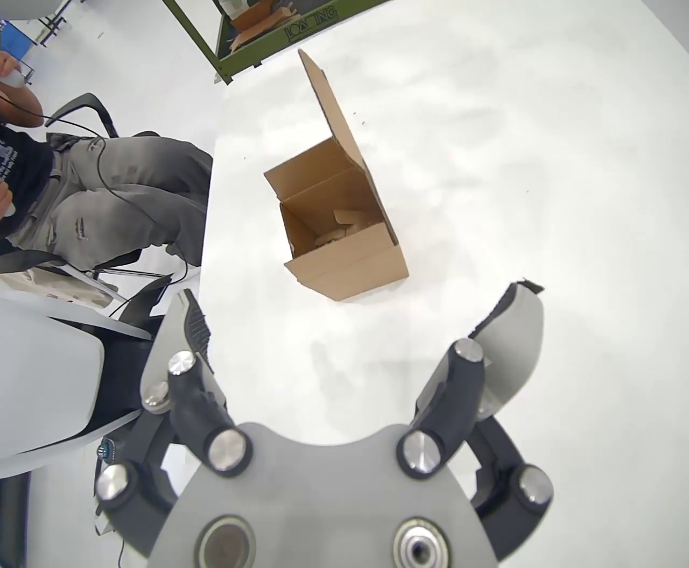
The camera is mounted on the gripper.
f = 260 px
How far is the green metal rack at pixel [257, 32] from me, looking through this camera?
0.709 m
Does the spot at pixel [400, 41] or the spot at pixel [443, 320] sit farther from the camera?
the spot at pixel [400, 41]
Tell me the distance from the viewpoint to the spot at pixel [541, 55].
0.252 m
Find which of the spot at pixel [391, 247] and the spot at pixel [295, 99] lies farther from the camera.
the spot at pixel [295, 99]
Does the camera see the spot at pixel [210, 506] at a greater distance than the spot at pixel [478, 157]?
no
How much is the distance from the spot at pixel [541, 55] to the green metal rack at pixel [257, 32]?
0.786 m
